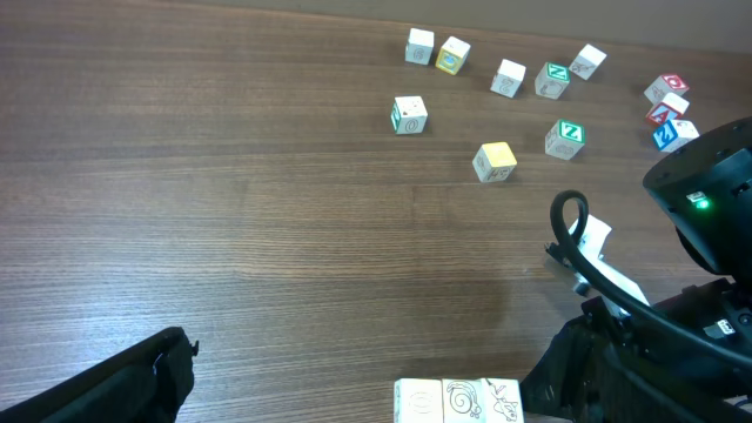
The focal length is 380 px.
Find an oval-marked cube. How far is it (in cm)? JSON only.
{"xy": [565, 136], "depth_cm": 42.3}
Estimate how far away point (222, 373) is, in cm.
28.5
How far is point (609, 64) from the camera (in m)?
0.559
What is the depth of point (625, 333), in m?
0.225
